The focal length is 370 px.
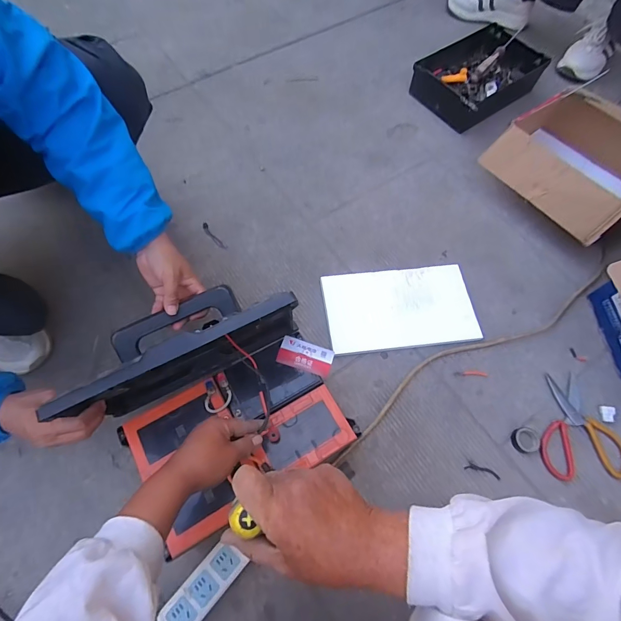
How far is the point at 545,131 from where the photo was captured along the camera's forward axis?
102.4 centimetres

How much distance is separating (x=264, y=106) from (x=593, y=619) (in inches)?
45.61

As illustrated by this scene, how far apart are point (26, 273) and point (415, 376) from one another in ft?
3.08

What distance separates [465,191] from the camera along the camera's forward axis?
3.121ft

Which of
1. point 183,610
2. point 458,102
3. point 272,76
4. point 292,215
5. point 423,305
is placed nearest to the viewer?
point 183,610

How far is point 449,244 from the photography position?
2.860 ft

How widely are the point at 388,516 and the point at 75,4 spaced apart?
5.803 ft

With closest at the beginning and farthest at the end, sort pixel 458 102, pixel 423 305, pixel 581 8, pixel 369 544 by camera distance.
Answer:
pixel 369 544, pixel 423 305, pixel 458 102, pixel 581 8

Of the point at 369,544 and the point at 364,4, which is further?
the point at 364,4

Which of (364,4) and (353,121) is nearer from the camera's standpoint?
(353,121)

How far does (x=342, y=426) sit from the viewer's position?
0.60 metres

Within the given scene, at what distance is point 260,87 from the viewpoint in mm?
1092

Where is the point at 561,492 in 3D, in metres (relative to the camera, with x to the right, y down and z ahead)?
(0.454, 0.328, 0.665)

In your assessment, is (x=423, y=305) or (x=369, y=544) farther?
(x=423, y=305)

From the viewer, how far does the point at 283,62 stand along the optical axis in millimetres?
1191

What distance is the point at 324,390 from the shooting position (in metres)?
0.62

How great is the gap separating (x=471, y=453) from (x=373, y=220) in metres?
0.55

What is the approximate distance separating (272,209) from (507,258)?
1.884 feet

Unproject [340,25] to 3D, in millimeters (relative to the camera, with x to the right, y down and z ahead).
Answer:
(108, -1024, 1325)

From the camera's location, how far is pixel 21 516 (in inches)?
24.78

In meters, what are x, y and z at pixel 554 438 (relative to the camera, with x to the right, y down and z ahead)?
(0.463, 0.243, 0.700)

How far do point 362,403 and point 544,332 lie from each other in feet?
1.41

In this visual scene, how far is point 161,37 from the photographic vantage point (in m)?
1.22
